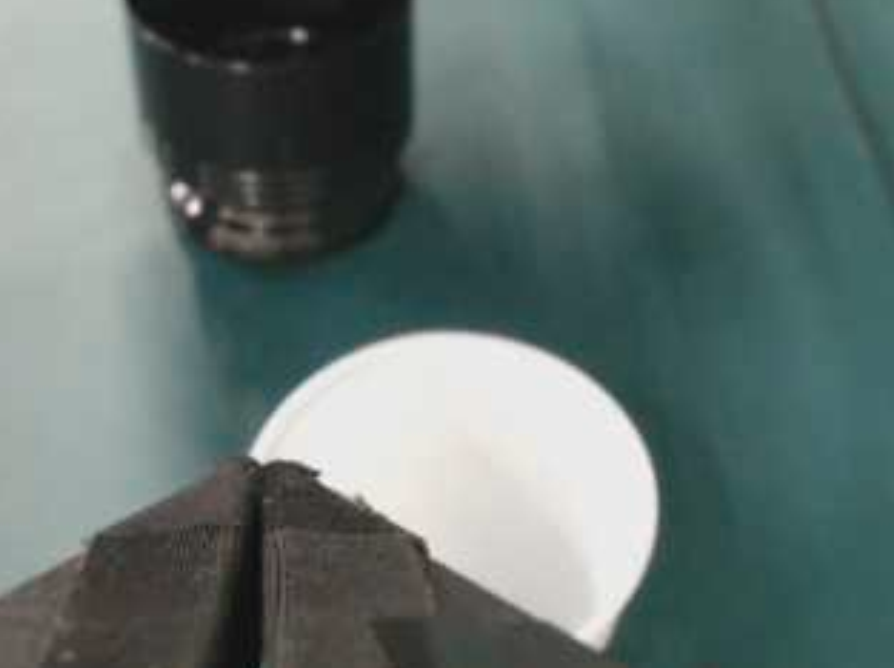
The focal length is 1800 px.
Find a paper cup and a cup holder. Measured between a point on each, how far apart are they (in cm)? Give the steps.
Paper cup: pixel (495, 466), depth ≈ 36.6 cm
Cup holder: pixel (272, 69), depth ≈ 38.1 cm
Difference in the image plane ≈ 9.7 cm
Depth difference = 38.1 - 36.6 = 1.5 cm
Distance = √(difference in the image plane² + depth difference²) = √(9.7² + 1.5²) = 9.8 cm
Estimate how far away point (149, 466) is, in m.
0.428
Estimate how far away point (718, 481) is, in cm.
40.9
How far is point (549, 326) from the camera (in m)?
0.442
